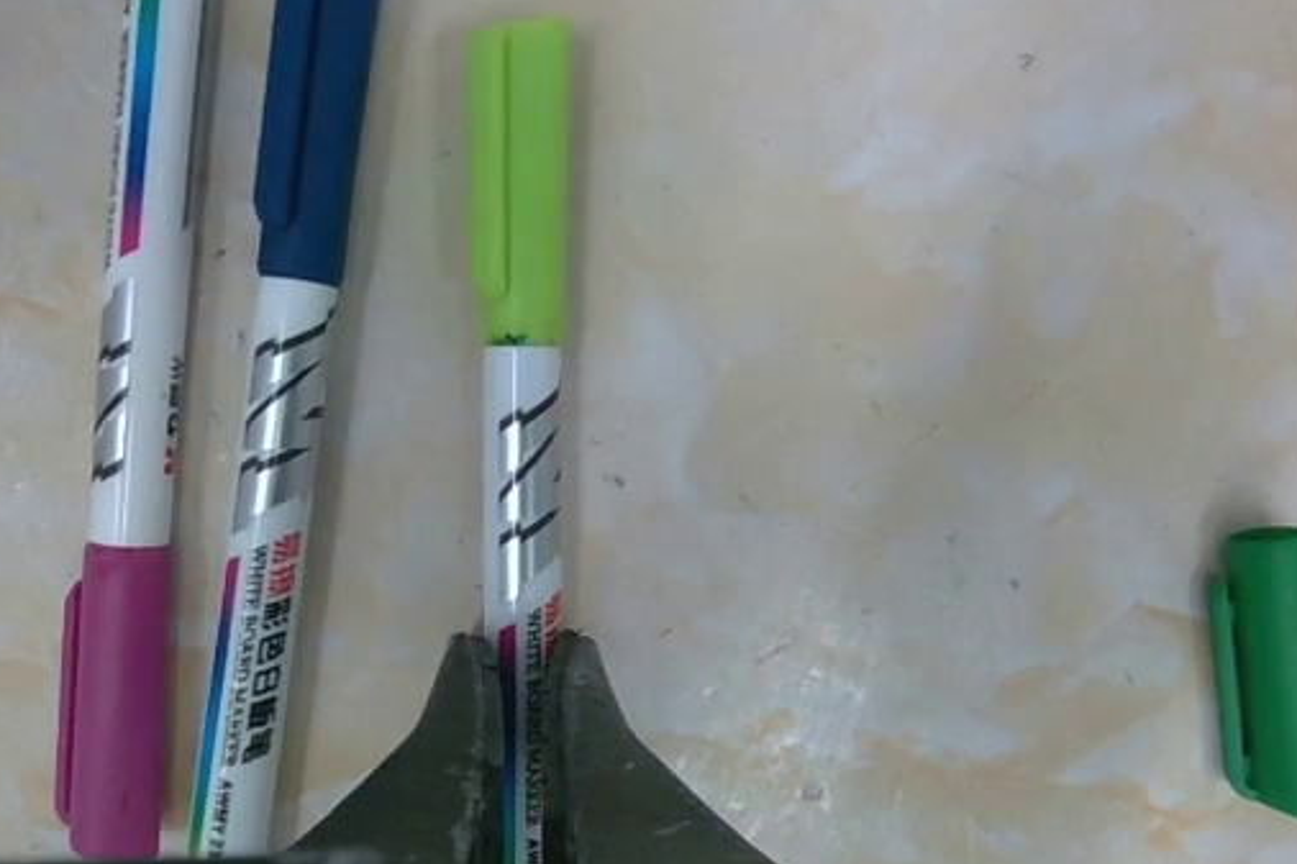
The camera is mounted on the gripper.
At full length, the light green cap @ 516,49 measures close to 38 millimeters.
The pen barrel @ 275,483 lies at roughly 139 millimeters from the camera.
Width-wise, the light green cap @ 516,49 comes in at 12 millimeters.
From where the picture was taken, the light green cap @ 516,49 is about 133 millimeters away.
